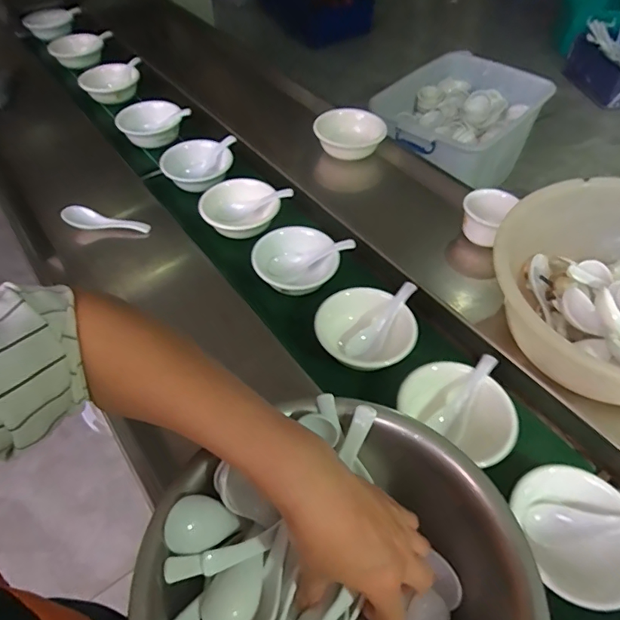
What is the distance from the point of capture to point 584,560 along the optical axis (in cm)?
40.2

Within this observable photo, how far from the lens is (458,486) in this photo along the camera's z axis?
0.358 meters

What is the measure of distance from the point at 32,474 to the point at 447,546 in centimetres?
138.4

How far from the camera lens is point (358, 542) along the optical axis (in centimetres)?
26.9

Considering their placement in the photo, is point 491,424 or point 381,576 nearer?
point 381,576

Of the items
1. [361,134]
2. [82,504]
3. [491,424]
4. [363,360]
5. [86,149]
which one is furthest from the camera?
[82,504]

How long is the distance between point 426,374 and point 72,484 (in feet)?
4.111

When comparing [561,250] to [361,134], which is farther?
[361,134]

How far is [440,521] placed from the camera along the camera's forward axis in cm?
37.2

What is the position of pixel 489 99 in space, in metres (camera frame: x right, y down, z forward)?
(0.779, -0.914, 2.051)

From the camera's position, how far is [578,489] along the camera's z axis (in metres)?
0.425

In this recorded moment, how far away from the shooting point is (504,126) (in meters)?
1.988

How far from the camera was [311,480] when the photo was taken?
0.269 m

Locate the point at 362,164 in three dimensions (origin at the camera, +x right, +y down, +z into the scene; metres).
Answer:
(0.086, -0.240, 0.775)

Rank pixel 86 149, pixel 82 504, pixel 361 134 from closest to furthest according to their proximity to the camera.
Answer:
pixel 361 134, pixel 86 149, pixel 82 504

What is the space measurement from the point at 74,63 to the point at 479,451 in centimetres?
116.6

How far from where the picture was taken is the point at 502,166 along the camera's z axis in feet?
6.333

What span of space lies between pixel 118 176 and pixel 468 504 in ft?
3.854

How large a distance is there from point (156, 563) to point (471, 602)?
0.738ft

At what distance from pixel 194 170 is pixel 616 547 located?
2.391 ft

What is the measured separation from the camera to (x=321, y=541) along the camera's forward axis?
0.266m

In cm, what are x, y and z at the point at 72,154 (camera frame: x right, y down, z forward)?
(-55.0, -36.0, 108.9)
